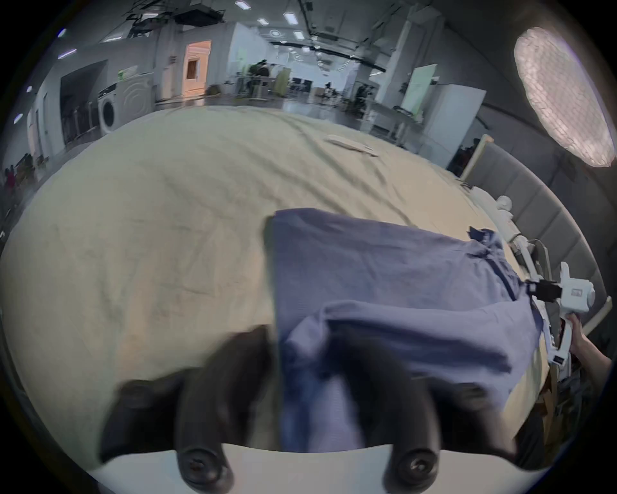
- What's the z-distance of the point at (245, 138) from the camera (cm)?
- 32.7 centimeters or so.
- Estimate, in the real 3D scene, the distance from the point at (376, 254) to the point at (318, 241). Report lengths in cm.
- Just about 6.2 centimeters.
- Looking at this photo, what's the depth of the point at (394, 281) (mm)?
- Close to 161 millimeters.
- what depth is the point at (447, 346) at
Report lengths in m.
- Around 0.106 meters.
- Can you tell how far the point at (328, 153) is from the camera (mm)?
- Estimated at 356 millimeters.
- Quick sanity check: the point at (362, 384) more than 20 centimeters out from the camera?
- No
